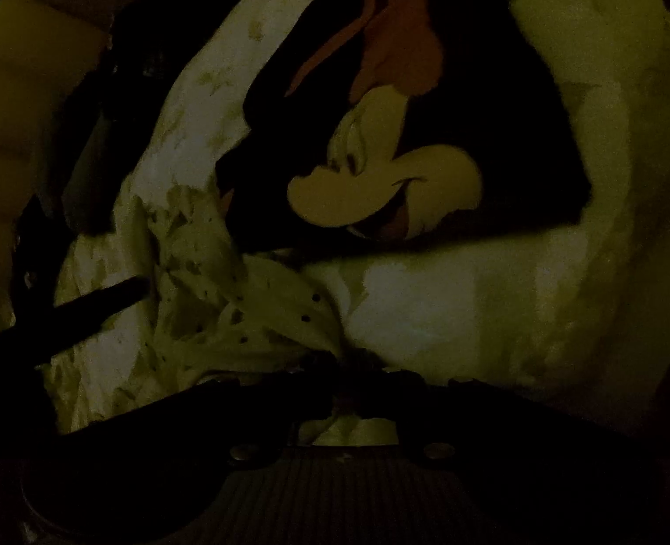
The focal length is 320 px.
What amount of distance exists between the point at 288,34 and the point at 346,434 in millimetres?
293

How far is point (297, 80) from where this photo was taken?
179 millimetres

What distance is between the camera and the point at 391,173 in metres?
0.130

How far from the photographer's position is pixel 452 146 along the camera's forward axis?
115mm

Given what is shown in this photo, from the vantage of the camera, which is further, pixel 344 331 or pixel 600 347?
pixel 344 331

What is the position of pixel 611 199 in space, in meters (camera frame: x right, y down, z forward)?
(0.123, -0.034, 0.107)

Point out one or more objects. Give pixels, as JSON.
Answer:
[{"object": "dark bar", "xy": [100, 303]}]

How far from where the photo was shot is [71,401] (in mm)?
517

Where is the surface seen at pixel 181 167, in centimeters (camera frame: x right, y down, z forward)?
(-15.8, -10.9, 30.4)

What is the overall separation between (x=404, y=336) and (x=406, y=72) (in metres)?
0.117

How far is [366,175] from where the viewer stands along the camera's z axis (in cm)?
13.7

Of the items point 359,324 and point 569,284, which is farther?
point 359,324

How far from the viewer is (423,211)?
125 millimetres

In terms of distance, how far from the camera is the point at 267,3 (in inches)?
10.49

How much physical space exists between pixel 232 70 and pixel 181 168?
11.6cm

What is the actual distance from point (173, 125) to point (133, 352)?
284 millimetres

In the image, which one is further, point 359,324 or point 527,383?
point 359,324

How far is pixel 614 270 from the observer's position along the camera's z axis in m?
0.105
